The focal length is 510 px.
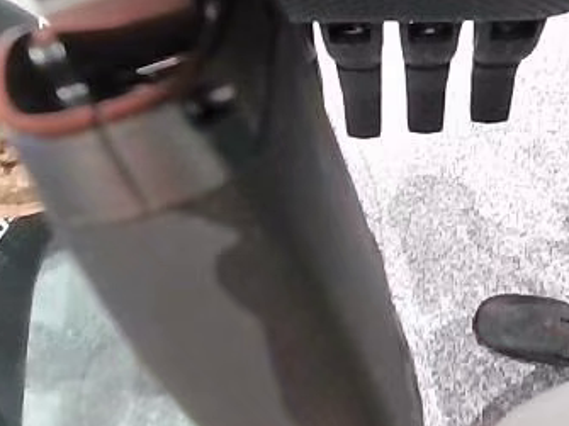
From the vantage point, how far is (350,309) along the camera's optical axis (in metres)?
0.07

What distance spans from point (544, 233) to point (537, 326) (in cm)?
9.8

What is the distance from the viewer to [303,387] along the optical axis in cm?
7.7

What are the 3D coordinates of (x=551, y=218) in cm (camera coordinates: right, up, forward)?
(28.7, -0.7, 51.8)

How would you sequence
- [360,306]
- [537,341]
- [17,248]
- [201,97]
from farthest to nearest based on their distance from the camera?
[537,341], [17,248], [360,306], [201,97]

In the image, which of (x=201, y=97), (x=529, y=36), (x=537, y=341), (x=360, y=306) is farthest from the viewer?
(x=537, y=341)

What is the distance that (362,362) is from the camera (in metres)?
0.08

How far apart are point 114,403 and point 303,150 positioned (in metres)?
0.68

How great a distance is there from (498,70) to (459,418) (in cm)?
50.9

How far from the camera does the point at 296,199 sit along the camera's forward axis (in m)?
0.06

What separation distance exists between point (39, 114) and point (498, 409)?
0.58 metres

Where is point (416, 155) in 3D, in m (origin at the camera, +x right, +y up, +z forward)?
(0.153, 0.067, 0.579)

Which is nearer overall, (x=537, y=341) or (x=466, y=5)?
(x=466, y=5)

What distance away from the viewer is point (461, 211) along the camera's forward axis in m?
0.56

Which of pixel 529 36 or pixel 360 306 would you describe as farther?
pixel 529 36

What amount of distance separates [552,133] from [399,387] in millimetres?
527

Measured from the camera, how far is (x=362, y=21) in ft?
0.25

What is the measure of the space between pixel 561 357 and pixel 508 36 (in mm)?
486

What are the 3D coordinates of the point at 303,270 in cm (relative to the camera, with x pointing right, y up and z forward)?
(0.3, -0.7, 6.6)

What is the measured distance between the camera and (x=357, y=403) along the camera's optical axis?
0.267 feet

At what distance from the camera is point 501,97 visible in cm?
13.5

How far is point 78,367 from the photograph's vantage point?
699mm

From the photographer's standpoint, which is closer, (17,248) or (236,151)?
(236,151)
